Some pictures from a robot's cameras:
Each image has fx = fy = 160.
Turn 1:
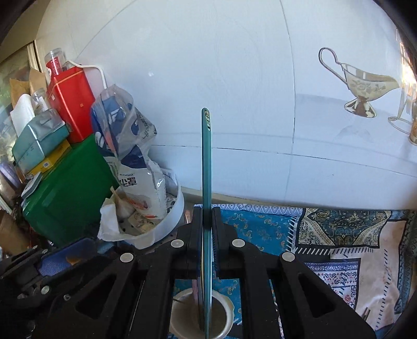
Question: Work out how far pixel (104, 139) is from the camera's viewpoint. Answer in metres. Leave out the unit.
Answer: 0.184

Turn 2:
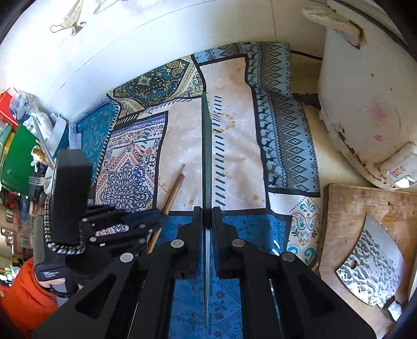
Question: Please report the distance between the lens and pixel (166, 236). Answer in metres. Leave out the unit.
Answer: 0.218

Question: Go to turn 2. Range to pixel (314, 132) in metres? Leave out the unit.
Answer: 0.201

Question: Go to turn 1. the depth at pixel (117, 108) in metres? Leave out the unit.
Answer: 0.190

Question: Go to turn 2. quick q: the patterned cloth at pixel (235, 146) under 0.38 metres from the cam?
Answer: Yes

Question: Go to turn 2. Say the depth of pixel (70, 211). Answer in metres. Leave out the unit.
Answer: 0.079

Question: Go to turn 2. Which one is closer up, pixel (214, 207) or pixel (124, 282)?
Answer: pixel (124, 282)

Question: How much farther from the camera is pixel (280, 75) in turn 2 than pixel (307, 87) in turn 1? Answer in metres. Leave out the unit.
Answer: 0.058

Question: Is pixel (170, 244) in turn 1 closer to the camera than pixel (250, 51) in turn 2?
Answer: Yes

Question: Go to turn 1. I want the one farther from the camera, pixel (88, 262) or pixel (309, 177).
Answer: pixel (309, 177)

